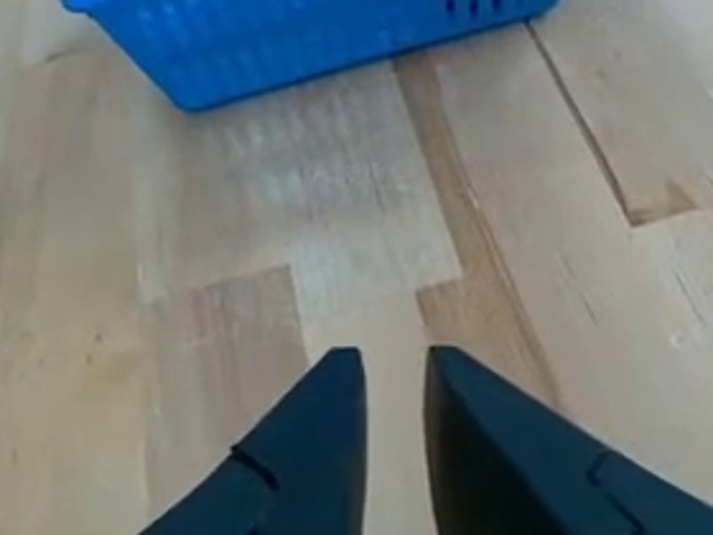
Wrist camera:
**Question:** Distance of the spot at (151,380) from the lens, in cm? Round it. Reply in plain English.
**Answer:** Approximately 21 centimetres.

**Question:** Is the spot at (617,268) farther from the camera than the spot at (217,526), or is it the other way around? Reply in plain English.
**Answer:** My answer is the spot at (617,268).

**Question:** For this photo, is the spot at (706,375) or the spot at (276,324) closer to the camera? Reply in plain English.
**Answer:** Closer: the spot at (706,375)

